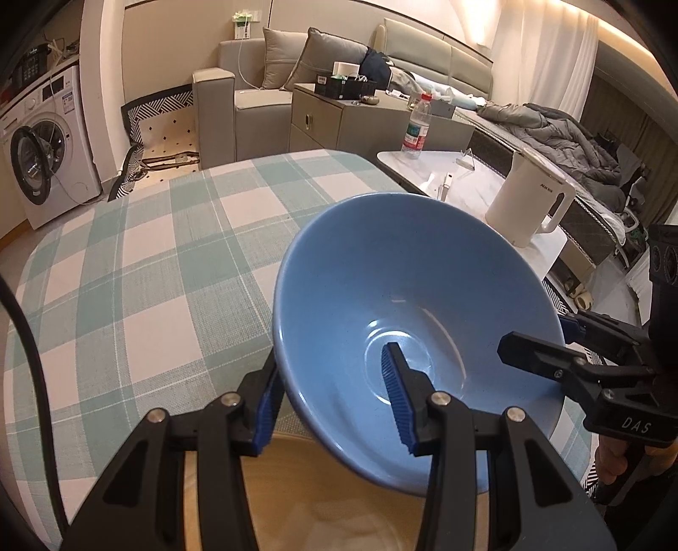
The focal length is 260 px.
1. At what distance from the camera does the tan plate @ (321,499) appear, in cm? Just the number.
13.1
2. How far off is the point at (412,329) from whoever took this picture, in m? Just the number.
0.178
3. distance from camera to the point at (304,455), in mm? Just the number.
135
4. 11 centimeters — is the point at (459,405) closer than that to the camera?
Yes
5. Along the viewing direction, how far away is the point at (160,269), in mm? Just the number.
240
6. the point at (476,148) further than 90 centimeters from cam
Yes
